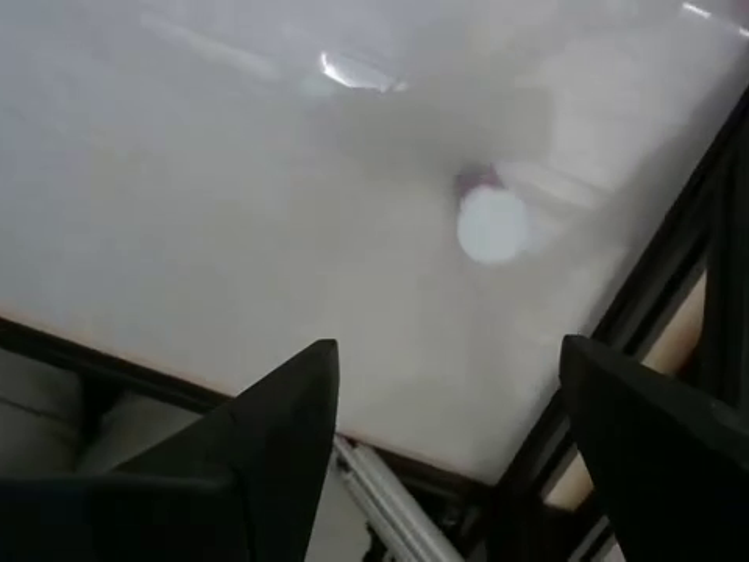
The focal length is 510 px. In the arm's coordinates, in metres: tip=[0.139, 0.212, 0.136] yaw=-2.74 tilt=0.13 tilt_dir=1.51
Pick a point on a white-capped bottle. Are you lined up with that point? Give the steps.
White-capped bottle: pixel (493, 224)
Where the gripper would land: (453, 177)
Error right in the picture: about 0.013 m
Error up in the picture: about 0.002 m
Picture right, in the arm's axes = (cos(yaw), sin(yaw)) = (cos(-2.74), sin(-2.74)) = (-0.920, -0.391)
Picture up, in the arm's axes = (-sin(yaw), cos(yaw)) = (0.391, -0.920)
Move = error right * picture right + error up * picture up = 0.013 * (-0.920, -0.391) + 0.002 * (0.391, -0.920) = (-0.011, -0.007) m
Target = tip + move = (0.139, 0.212) + (-0.011, -0.007) = (0.128, 0.205) m
Length of the move = sqrt((-0.011)^2 + (-0.007)^2) = 0.013 m
Lined up (within 0.02 m)? 0.013 < 0.02, so yes
